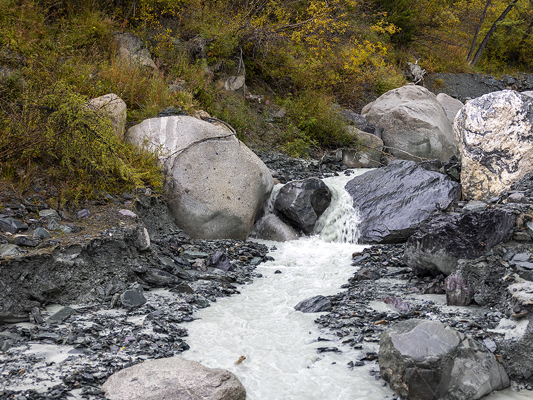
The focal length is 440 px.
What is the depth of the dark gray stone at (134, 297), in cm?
458.2
